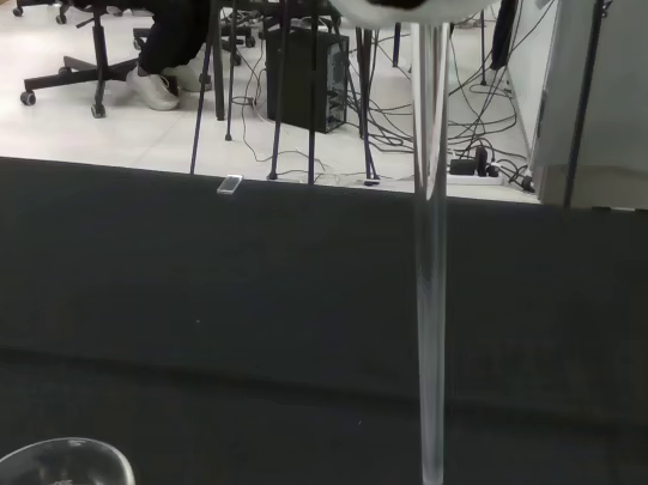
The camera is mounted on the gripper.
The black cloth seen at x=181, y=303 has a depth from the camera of 589 millimeters.
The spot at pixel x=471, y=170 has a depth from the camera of 2707 millimeters.
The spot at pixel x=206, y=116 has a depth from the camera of 3124 millimeters.
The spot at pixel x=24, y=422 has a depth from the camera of 471 millimeters.
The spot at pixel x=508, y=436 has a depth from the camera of 467 millimeters.
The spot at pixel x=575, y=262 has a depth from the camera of 658 millimeters.
